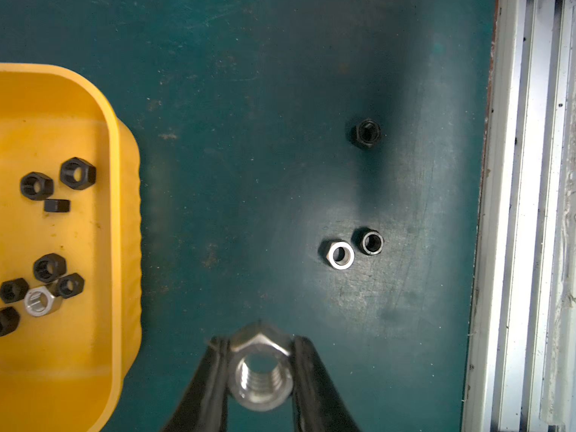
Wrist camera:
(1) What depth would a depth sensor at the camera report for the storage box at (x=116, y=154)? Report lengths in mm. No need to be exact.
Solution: 157 millimeters.
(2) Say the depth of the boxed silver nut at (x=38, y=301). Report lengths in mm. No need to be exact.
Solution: 203 millimeters.
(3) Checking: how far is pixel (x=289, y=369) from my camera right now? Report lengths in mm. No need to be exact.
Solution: 94 millimeters.
